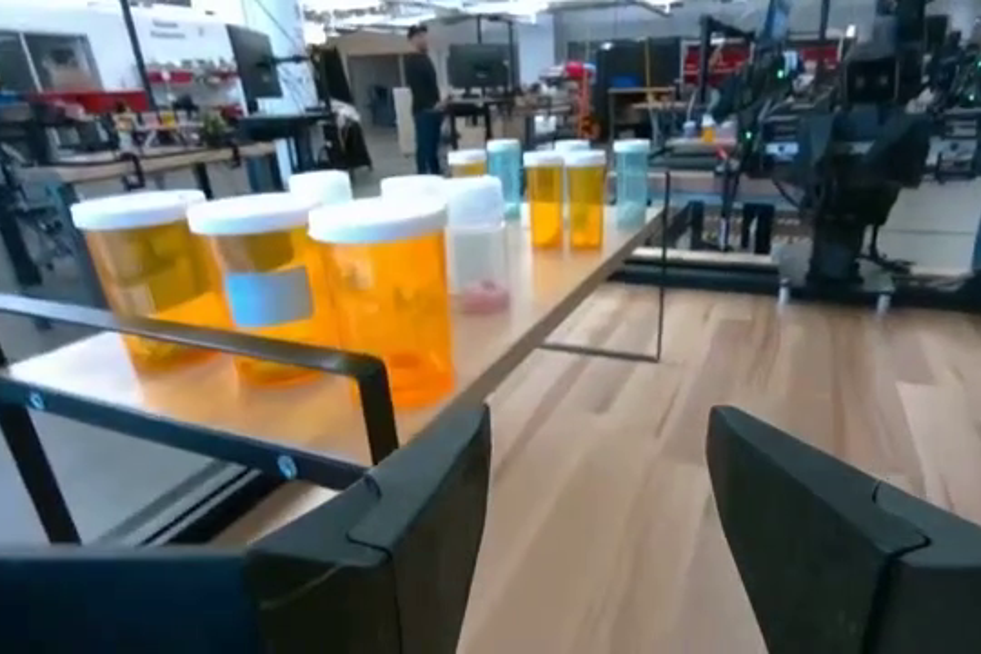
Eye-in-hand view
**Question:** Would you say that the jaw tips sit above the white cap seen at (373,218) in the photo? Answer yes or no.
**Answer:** no

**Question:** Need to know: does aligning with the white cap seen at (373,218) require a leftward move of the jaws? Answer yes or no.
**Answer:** yes

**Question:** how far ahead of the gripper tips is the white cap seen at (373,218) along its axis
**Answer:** 83 millimeters

